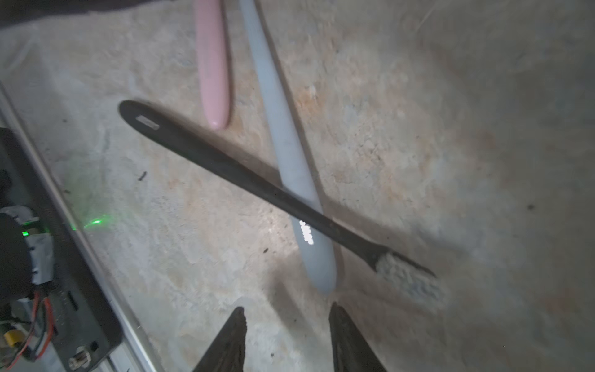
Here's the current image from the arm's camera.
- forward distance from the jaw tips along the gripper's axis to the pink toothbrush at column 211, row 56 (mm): 63
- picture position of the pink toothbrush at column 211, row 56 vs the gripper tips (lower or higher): higher
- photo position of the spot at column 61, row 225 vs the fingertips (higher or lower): higher
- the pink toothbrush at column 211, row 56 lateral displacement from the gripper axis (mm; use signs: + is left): +40
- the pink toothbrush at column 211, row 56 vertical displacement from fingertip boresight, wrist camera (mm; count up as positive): +100
